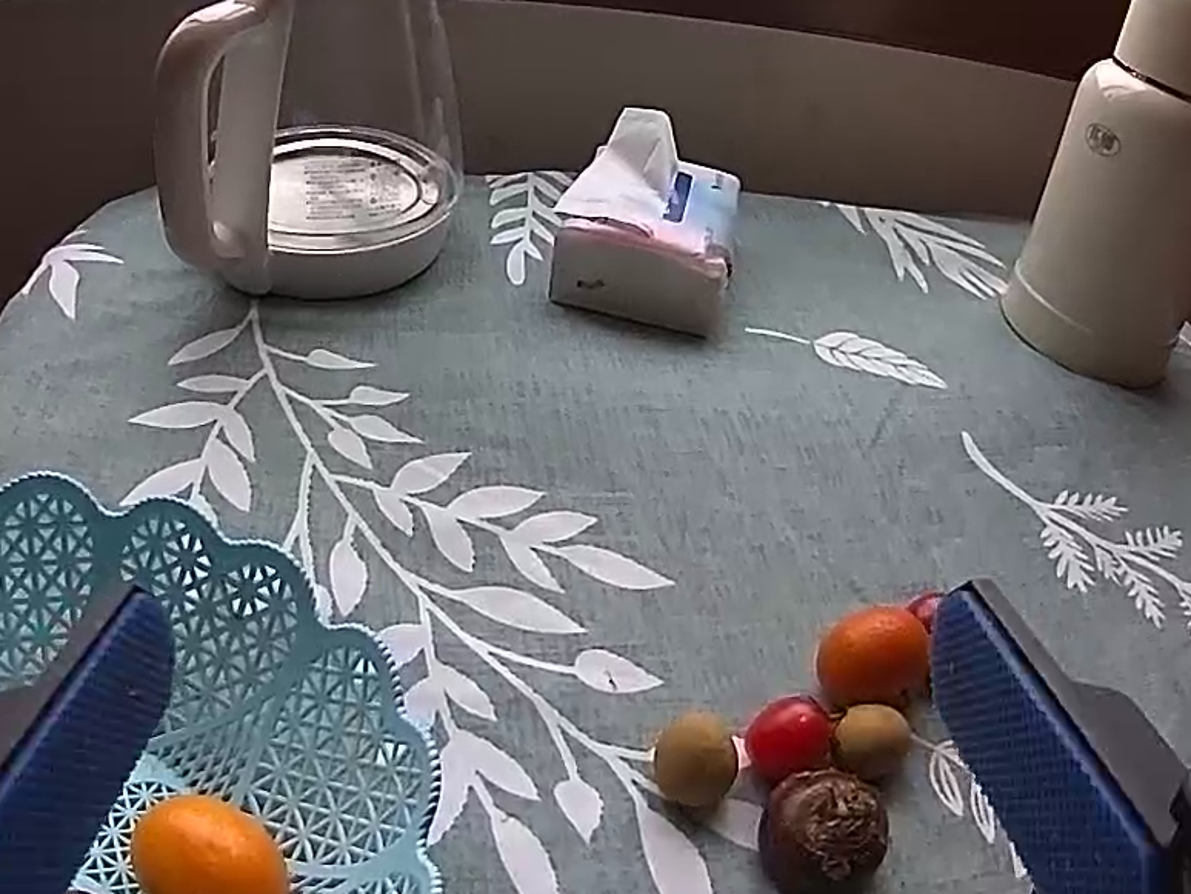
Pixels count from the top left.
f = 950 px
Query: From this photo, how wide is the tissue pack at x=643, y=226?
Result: 9.5 cm
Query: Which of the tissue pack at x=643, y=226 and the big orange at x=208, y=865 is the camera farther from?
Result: the tissue pack
